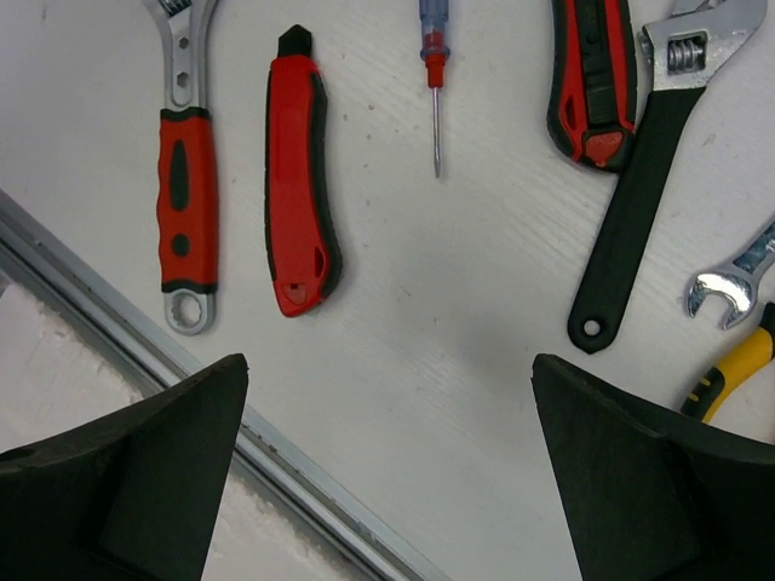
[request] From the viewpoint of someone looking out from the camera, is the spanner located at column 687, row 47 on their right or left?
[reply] right
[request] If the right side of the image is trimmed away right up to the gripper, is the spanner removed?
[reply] yes
